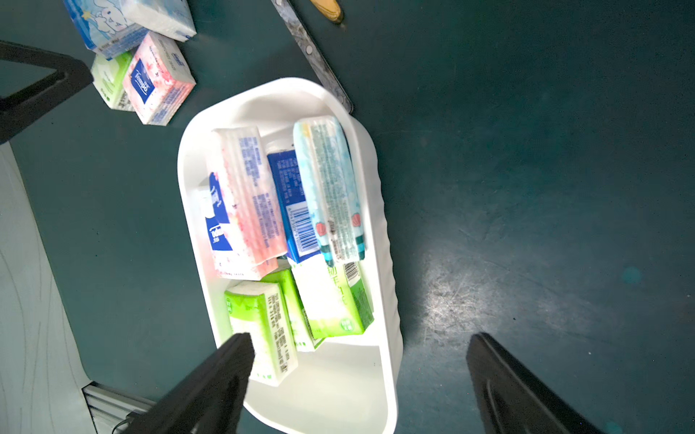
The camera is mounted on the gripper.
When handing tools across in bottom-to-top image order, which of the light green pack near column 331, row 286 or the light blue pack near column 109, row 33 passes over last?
the light blue pack
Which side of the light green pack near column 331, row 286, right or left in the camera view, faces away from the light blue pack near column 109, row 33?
right
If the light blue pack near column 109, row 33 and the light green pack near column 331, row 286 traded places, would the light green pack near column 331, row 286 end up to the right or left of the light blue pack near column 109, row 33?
left
